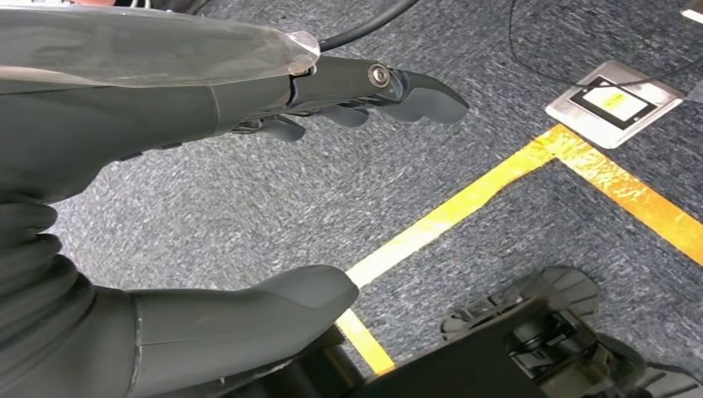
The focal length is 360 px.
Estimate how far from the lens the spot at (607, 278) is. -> Roughly 41 cm from the viewpoint.
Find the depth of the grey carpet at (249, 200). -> Its depth is about 67 cm.
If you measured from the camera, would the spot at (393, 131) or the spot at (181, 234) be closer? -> Pretty sure it's the spot at (393, 131).
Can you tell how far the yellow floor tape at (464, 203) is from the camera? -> It's about 51 cm away.
